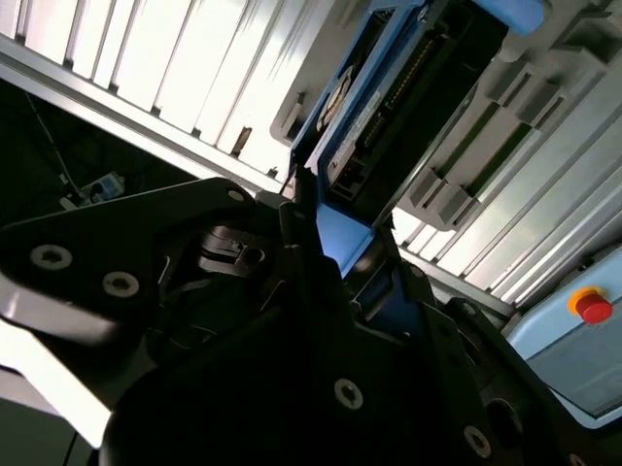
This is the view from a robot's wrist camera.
Is the camera closer to the surface at (x=539, y=71) than to the red button seen at (x=592, y=308)? Answer yes or no. -> yes
Let me know the depth of the surface at (x=349, y=335). No need to be exact. Don't use digits. -> eight centimetres
What's the camera depth reading for the surface at (x=199, y=146)? No need to be exact. Don't use digits. -> thirty-six centimetres
